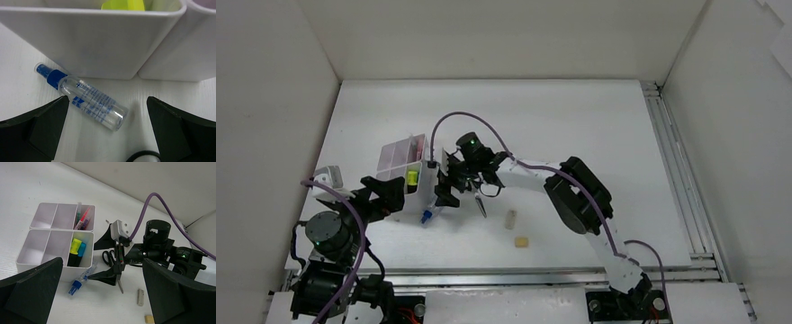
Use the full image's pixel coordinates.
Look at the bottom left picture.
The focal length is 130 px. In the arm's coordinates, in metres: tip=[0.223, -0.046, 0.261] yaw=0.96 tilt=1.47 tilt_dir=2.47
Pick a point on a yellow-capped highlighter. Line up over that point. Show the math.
Yellow-capped highlighter: at (75, 245)
Where the gripper would land: (56, 298)
Offset right in the picture ~ 0.004 m
Offset up in the picture ~ 0.108 m
Picture right, in the arm's axes = (cos(yaw), sin(yaw)) = (cos(0.96), sin(0.96)) = (0.574, 0.819)
Picture up, in the arm's axes = (-sin(yaw), cos(yaw)) = (-0.819, 0.574)
Move = offset right * picture right + offset up * picture up = 0.004 * (0.574, 0.819) + 0.108 * (-0.819, 0.574) = (-0.086, 0.065) m
New position = tip + move = (0.223, -0.046) + (-0.086, 0.065) = (0.137, 0.019) m
Distance to move = sqrt((-0.086)**2 + 0.065**2) = 0.108 m
Lined up already (within 0.02 m)? 0.108 >= 0.02, so no
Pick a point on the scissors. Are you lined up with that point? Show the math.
Scissors: at (110, 256)
Where the gripper would land: (56, 298)
Offset right in the picture ~ 0.155 m
Offset up in the picture ~ 0.156 m
Picture right, in the arm's axes = (cos(yaw), sin(yaw)) = (cos(0.96), sin(0.96)) = (0.574, 0.819)
Picture up, in the arm's axes = (-sin(yaw), cos(yaw)) = (-0.819, 0.574)
Move = offset right * picture right + offset up * picture up = 0.155 * (0.574, 0.819) + 0.156 * (-0.819, 0.574) = (-0.039, 0.216) m
New position = tip + move = (0.223, -0.046) + (-0.039, 0.216) = (0.184, 0.170) m
Distance to move = sqrt((-0.039)**2 + 0.216**2) = 0.219 m
Lined up (within 0.02 m)? 0.219 >= 0.02, so no
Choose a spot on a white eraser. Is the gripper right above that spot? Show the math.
White eraser: at (139, 296)
Where the gripper would land: (56, 298)
Offset right in the picture ~ 0.268 m
Offset up in the picture ~ 0.030 m
Picture right, in the arm's axes = (cos(yaw), sin(yaw)) = (cos(0.96), sin(0.96)) = (0.574, 0.819)
Picture up, in the arm's axes = (-sin(yaw), cos(yaw)) = (-0.819, 0.574)
Move = offset right * picture right + offset up * picture up = 0.268 * (0.574, 0.819) + 0.030 * (-0.819, 0.574) = (0.129, 0.237) m
New position = tip + move = (0.223, -0.046) + (0.129, 0.237) = (0.352, 0.191) m
Distance to move = sqrt(0.129**2 + 0.237**2) = 0.270 m
Lined up (within 0.02 m)? 0.270 >= 0.02, so no
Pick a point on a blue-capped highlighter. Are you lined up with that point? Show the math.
Blue-capped highlighter: at (82, 249)
Where the gripper would land: (56, 298)
Offset right in the picture ~ 0.026 m
Offset up in the picture ~ 0.108 m
Picture right, in the arm's axes = (cos(yaw), sin(yaw)) = (cos(0.96), sin(0.96)) = (0.574, 0.819)
Picture up, in the arm's axes = (-sin(yaw), cos(yaw)) = (-0.819, 0.574)
Move = offset right * picture right + offset up * picture up = 0.026 * (0.574, 0.819) + 0.108 * (-0.819, 0.574) = (-0.074, 0.083) m
New position = tip + move = (0.223, -0.046) + (-0.074, 0.083) = (0.149, 0.037) m
Distance to move = sqrt((-0.074)**2 + 0.083**2) = 0.111 m
Lined up (within 0.02 m)? 0.111 >= 0.02, so no
